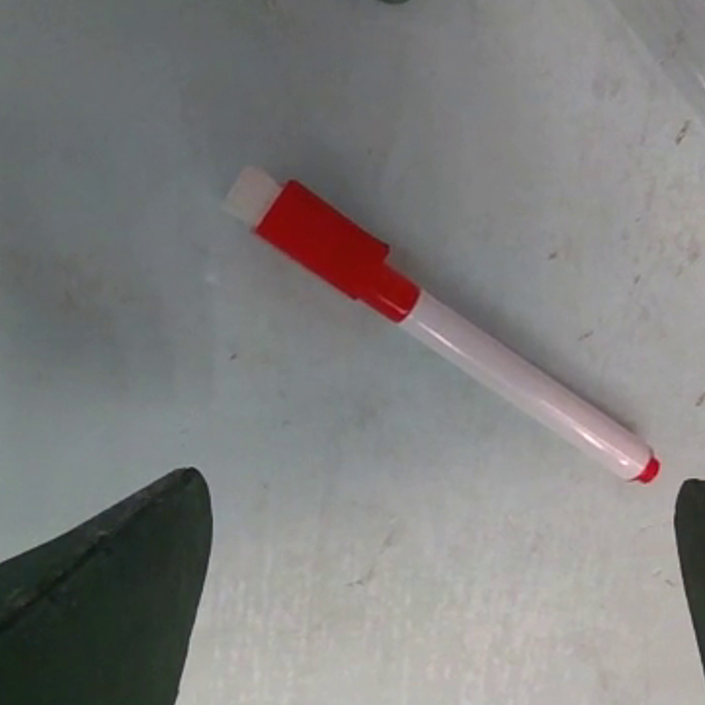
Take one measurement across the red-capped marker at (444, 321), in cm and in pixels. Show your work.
Physical span: about 11.2 cm
Edge pixels: (236, 180), (659, 468)
Span in the image = sqrt((659 - 236)^2 + (468 - 180)^2) = 512 px
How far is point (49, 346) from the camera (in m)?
0.157
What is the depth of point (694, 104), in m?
0.190
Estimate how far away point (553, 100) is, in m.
0.180
